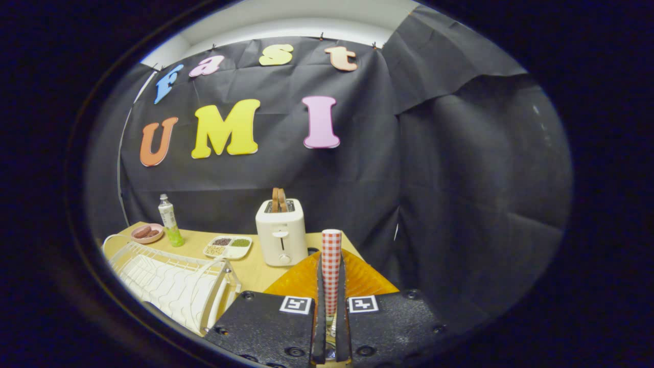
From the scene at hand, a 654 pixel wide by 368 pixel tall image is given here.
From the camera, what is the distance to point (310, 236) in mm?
596

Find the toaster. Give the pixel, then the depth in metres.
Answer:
(281, 238), 0.368 metres

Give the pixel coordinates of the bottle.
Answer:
(170, 221)

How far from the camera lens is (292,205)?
0.50 meters

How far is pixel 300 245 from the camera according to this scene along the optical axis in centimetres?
38.2

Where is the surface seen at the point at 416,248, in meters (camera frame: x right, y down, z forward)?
(0.395, 0.319, 0.649)

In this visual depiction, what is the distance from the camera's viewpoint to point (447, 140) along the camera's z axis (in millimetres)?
471

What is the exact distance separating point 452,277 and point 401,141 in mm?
768

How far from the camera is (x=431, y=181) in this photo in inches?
22.92

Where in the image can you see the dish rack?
[168, 283]

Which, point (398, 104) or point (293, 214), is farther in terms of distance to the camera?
point (398, 104)

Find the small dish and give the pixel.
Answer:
(147, 233)

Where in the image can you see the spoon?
(331,266)

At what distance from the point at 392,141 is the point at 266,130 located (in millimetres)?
615

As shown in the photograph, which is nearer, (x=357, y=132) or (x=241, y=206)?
(x=241, y=206)

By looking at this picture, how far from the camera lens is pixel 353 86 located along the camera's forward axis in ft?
2.37

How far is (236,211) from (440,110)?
3.219 feet

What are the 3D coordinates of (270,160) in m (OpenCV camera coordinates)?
(-0.262, -0.137, 0.665)

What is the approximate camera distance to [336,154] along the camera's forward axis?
0.74 meters

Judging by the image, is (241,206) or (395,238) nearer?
(241,206)

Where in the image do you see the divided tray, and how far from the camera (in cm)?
(228, 247), 43.9 cm

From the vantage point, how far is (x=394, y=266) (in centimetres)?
79.9

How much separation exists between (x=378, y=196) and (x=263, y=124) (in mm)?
669
